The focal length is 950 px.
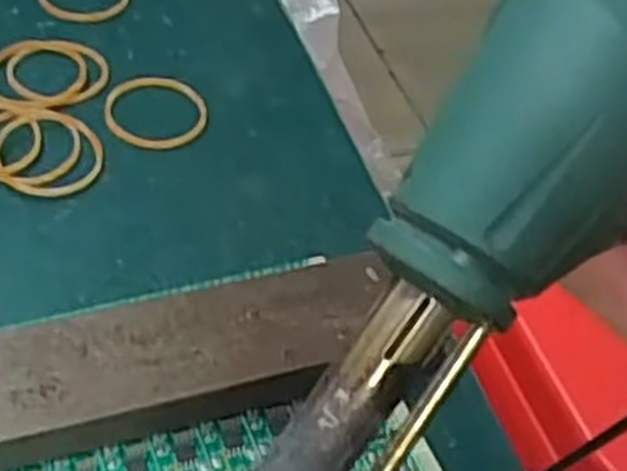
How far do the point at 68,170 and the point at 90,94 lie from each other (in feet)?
0.111

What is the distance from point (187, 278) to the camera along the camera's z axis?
0.260 metres

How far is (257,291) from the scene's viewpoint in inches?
9.43

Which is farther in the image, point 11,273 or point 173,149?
point 173,149

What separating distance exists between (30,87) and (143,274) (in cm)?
8.5

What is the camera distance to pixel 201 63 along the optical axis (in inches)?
12.75

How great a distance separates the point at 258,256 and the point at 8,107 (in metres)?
0.095

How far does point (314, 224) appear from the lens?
28.3cm

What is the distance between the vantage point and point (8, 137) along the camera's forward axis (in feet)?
0.930

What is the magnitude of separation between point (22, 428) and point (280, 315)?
0.224ft

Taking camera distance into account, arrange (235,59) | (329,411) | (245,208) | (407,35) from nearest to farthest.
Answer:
1. (329,411)
2. (245,208)
3. (235,59)
4. (407,35)

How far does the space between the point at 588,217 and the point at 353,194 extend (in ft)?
0.484

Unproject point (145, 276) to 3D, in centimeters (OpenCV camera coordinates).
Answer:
(-4.6, 1.1, 26.0)

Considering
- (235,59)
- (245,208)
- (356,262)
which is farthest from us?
(235,59)

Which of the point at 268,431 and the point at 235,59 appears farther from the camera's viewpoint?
the point at 235,59

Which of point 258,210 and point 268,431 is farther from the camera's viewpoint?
point 258,210

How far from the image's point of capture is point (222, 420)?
0.759 feet

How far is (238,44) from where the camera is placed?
1.102 ft

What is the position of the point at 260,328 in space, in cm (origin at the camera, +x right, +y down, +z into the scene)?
(-1.3, 2.3, 23.2)

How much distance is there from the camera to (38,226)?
10.44 inches

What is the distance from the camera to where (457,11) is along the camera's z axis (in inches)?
76.09

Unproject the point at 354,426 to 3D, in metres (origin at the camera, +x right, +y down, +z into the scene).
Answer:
(0.007, 0.031, 0.154)

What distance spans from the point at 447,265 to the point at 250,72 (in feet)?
0.628
